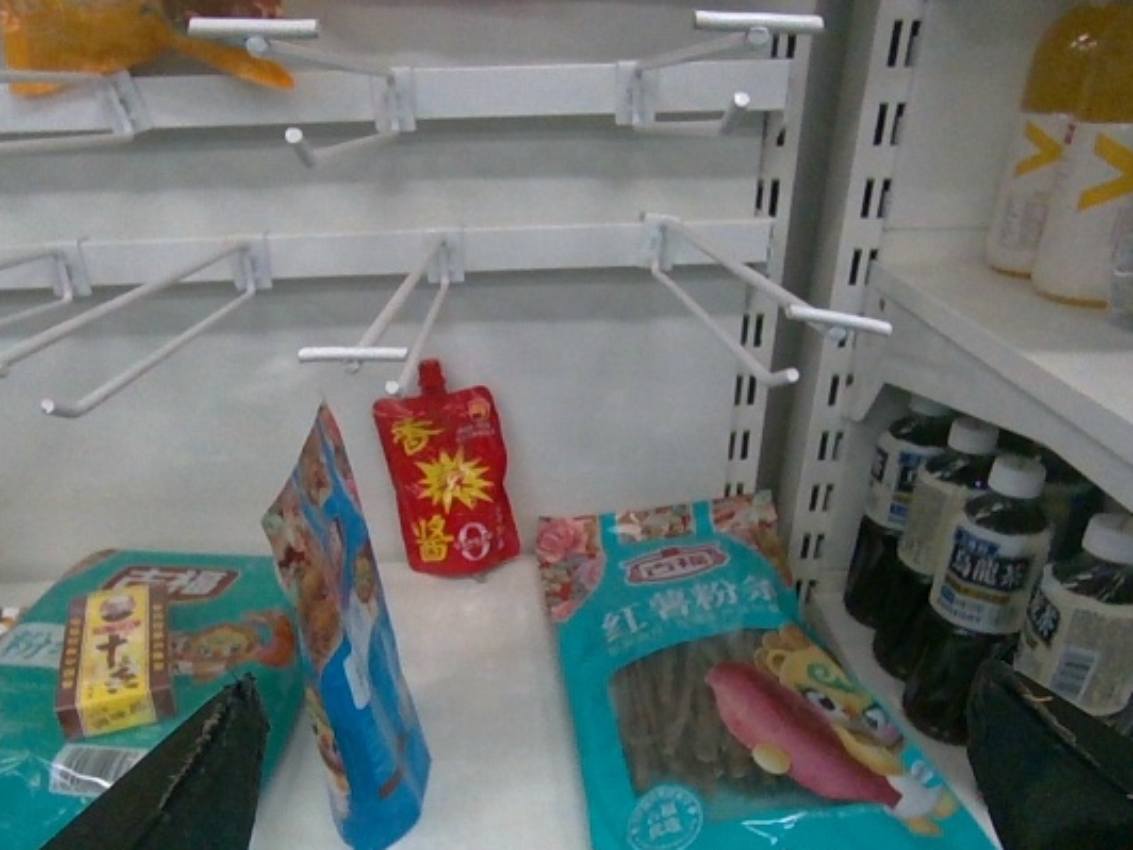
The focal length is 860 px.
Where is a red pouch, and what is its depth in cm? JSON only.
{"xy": [441, 435], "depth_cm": 67.6}
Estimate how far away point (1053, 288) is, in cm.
53.9
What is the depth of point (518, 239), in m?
0.594
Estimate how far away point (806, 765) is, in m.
0.468
